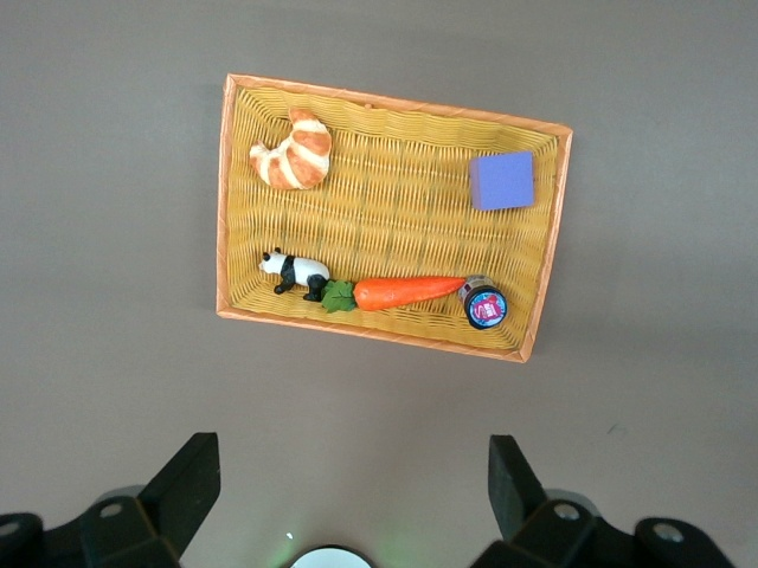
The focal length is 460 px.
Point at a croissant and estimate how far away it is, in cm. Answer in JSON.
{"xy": [296, 165], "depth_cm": 53.7}
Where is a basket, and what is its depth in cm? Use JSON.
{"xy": [391, 212], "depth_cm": 59.4}
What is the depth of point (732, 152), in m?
0.570
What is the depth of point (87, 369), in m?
0.657
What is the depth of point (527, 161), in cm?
51.1
